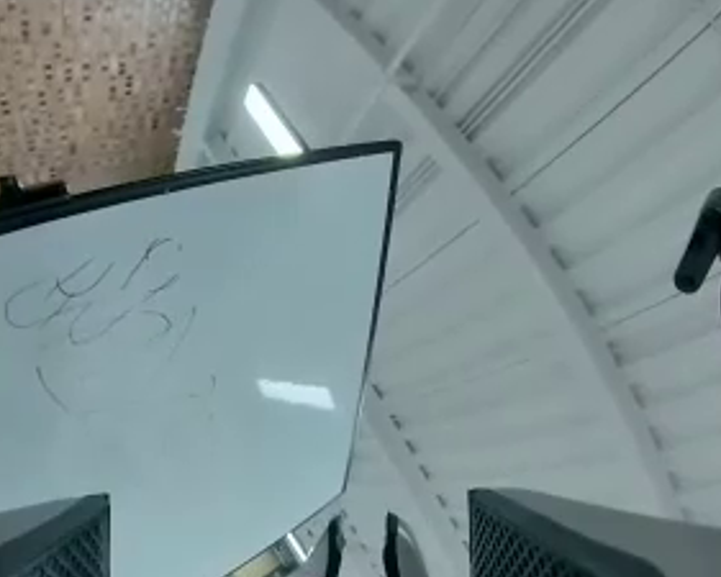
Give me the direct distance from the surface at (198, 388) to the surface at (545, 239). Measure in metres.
1.68 metres
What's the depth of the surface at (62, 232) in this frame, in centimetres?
34 centimetres
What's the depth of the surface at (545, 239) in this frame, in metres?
1.76 metres
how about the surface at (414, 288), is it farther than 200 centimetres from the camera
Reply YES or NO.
YES
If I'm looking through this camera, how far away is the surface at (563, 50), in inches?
55 inches
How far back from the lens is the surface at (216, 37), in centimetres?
233 centimetres
